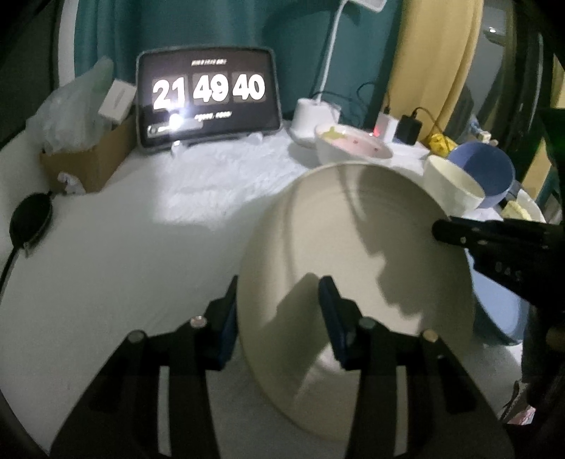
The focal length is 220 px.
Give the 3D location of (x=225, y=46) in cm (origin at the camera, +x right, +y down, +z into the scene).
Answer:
(-9.7, -31.9, 27.3)

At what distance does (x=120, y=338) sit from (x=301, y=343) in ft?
0.437

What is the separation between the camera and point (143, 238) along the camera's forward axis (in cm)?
18.0

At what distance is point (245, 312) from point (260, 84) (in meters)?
0.375

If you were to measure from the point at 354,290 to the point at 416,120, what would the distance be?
464 mm

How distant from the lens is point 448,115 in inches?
15.84

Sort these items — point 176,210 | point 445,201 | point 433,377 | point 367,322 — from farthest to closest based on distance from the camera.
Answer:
1. point 445,201
2. point 176,210
3. point 367,322
4. point 433,377

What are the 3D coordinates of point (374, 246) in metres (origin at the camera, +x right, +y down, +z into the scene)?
(0.073, 0.015, 0.157)

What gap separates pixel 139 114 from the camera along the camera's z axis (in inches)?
9.67

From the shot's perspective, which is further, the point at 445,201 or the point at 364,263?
the point at 445,201

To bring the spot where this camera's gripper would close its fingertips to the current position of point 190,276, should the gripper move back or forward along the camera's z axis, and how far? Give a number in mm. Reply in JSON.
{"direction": "forward", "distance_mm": 33}

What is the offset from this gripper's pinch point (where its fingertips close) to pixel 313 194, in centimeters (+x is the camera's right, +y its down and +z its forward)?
(2.2, -5.7, 1.2)

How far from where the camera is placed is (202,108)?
29.3 cm

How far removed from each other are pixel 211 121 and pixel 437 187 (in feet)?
1.192

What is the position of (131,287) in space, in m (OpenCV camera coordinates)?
(-0.125, 0.050, 0.144)

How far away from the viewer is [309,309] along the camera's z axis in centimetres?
12.5

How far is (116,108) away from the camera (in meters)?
0.184

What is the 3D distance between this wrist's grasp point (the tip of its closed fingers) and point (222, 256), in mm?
72

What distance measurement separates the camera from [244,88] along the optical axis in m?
0.315

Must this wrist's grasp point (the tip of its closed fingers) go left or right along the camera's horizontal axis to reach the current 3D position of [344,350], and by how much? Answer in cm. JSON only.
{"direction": "right", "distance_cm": 2.4}

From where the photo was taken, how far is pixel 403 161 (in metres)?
0.404

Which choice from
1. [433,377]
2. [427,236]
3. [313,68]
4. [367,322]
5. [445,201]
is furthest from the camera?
[313,68]

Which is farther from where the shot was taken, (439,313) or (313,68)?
(313,68)

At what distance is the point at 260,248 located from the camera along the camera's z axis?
111mm

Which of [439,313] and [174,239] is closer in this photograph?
[439,313]

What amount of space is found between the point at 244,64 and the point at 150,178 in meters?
0.253

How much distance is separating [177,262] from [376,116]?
21.01 inches
